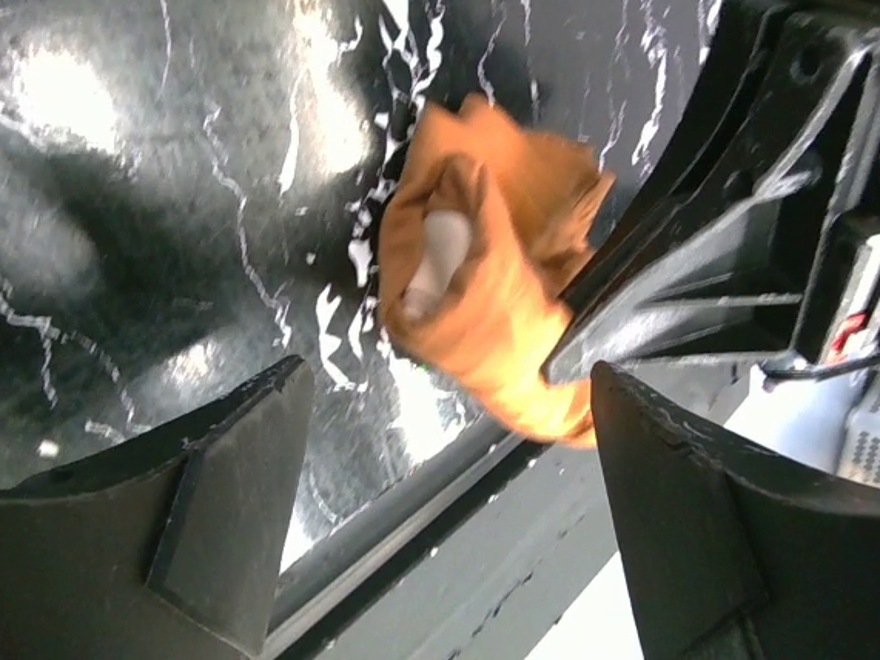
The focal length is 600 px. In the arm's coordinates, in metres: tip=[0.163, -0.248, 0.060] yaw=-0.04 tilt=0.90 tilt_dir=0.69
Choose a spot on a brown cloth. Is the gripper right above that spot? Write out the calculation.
Brown cloth: pixel (529, 188)
Where the gripper would land: (338, 319)
Offset right in the image: about 0.064 m
Offset up in the image: about 0.037 m
Image right, in the arm's axes = (cos(yaw), sin(yaw)) = (cos(-0.04), sin(-0.04)) = (0.999, -0.040)
Image up, in the arm's axes = (-sin(yaw), cos(yaw)) = (0.040, 0.999)
Move = offset right * image right + offset up * image up = 0.064 * (0.999, -0.040) + 0.037 * (0.040, 0.999) = (0.065, 0.034) m
New position = tip + move = (0.163, -0.248) + (0.065, 0.034) = (0.228, -0.214) m
Distance to move = sqrt(0.065^2 + 0.034^2) = 0.073 m
Lined up (within 0.02 m)? 0.073 >= 0.02, so no
